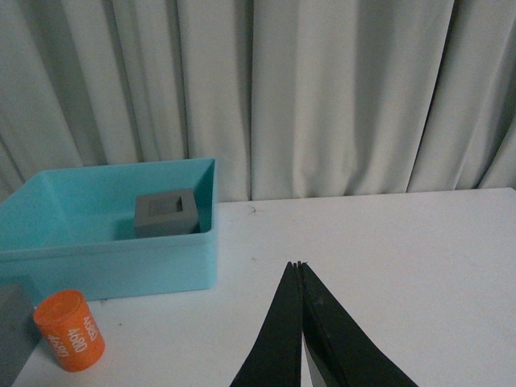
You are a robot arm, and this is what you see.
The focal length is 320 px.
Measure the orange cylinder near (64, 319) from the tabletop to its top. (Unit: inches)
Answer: About 3.3 inches.
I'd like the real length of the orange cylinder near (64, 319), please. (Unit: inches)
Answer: About 3.5 inches.
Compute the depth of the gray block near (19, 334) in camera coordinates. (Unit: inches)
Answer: About 13.9 inches.
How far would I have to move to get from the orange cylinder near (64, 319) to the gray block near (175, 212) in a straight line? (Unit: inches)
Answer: About 7.6 inches.
